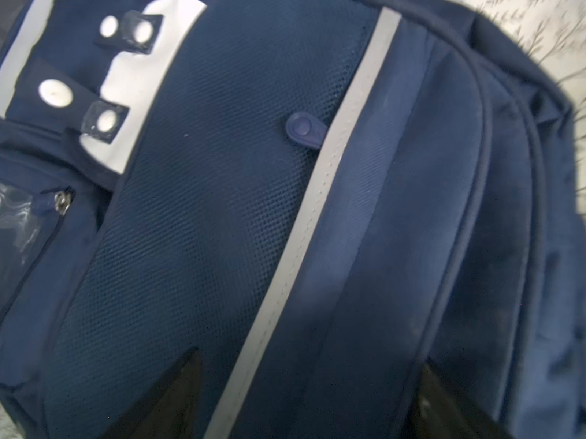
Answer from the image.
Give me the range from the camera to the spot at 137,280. I'd say 4.3 in.
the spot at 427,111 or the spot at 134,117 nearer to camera Pretty sure it's the spot at 427,111.
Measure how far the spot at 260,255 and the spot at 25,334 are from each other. It's about 6.0 in.
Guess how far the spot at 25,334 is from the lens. About 5.6 in from the camera.
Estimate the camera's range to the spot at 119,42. I'd say 6.1 in.
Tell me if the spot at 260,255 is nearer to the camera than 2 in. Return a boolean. false
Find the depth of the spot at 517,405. Roughly 3.0 in from the viewpoint.
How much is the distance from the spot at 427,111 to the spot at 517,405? About 3.8 in.
